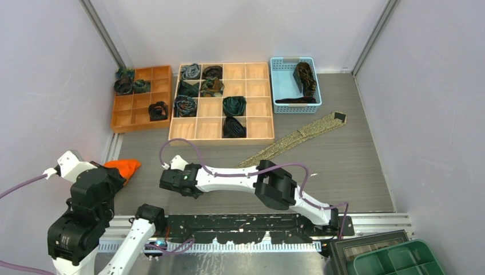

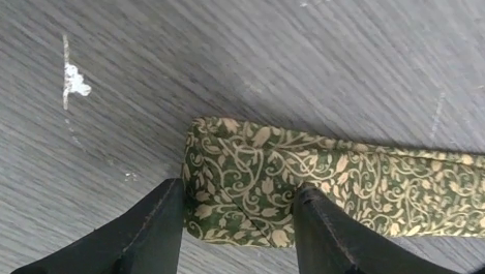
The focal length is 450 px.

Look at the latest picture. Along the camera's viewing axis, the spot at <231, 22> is 0.146 m out.
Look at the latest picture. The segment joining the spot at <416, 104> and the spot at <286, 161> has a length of 0.065 m.
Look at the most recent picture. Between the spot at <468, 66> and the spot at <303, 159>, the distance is 0.083 m.
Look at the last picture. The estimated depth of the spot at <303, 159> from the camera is 0.160 m.
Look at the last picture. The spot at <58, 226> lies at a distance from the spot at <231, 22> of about 0.093 m.
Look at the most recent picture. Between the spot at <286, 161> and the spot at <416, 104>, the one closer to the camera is the spot at <286, 161>.
